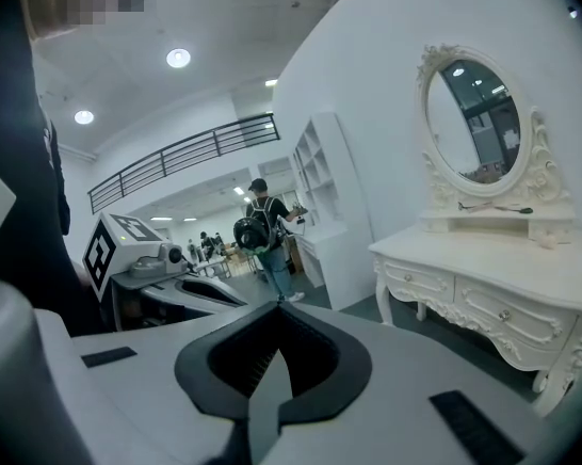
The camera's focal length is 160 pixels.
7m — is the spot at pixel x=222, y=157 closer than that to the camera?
Yep
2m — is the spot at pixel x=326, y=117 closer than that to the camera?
Yep
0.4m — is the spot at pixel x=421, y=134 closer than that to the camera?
Nope
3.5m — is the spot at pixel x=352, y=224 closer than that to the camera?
Yep
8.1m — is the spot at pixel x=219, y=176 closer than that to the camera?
Yep
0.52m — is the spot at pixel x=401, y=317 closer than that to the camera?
Nope
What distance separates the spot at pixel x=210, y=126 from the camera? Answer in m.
About 3.13m
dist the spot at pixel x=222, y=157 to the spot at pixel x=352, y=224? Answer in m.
About 3.22m
